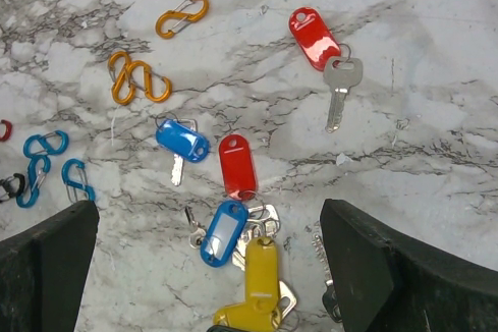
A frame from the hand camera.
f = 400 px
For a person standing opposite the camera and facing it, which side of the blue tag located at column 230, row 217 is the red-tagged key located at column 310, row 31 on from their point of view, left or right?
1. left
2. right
1. left
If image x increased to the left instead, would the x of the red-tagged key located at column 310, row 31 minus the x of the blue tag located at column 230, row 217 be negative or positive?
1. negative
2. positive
1. negative
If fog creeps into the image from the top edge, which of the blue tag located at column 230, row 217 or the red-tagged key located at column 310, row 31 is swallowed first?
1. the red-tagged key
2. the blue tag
1. the red-tagged key
